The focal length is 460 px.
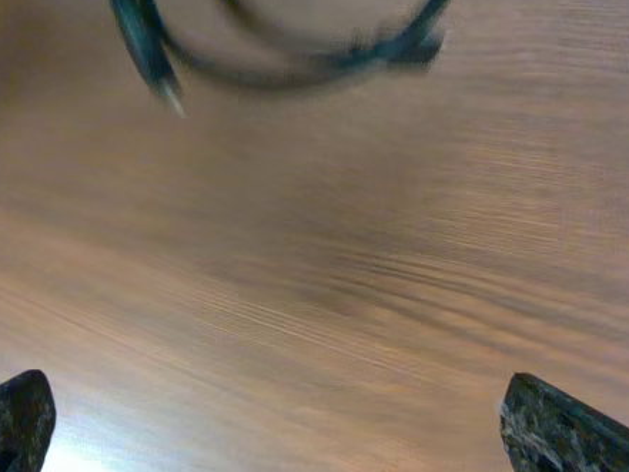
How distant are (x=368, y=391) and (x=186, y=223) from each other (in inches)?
7.18

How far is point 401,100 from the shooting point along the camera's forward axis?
0.320 m

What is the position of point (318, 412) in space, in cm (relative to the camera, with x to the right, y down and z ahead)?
(0.2, 9.9, 25.9)

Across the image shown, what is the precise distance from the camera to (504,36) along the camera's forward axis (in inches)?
12.21

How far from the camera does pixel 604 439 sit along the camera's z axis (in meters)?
0.071

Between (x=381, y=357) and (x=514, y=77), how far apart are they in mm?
190

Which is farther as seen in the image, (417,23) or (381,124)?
(417,23)

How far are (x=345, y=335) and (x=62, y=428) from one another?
21.7cm

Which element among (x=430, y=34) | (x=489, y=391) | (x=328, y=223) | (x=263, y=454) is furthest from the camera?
(x=430, y=34)

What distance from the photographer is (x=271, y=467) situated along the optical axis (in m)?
0.256

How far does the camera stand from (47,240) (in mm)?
396

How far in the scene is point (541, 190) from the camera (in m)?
0.264

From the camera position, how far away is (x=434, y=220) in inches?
10.96

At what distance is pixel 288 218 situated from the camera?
315mm

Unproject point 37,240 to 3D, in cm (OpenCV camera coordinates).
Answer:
(-25.1, 0.4, 40.1)

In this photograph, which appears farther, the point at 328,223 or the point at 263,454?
the point at 328,223

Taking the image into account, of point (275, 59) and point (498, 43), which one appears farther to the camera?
point (275, 59)

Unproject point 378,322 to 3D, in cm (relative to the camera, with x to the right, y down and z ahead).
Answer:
(3.6, 4.9, 26.7)

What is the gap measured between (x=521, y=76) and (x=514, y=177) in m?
0.071

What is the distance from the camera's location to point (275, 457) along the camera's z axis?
0.845ft

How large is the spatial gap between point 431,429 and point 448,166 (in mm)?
151

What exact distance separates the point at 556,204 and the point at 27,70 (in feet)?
1.874

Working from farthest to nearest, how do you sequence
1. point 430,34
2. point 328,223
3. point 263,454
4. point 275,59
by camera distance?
point 275,59
point 430,34
point 328,223
point 263,454
